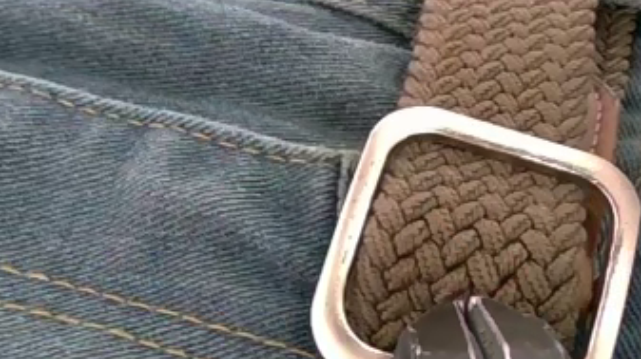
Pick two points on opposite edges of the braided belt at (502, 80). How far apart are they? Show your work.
Physical size ~ 3.5 cm
Endpoints: (413, 60), (612, 105)
Size in pixels = sqrt((612 - 413)**2 + (105 - 60)**2) = 204 px
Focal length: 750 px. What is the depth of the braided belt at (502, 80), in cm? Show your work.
Depth = focal length * physical size / size in pixels = 750 * 3.5 / 204 = 12.9 cm
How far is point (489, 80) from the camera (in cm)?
11.9
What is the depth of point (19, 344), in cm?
10.3
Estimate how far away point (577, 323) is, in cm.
9.9
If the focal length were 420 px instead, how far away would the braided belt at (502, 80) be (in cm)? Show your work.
Depth = focal length * physical size / size in pixels = 420 * 3.5 / 204 = 7.2 cm
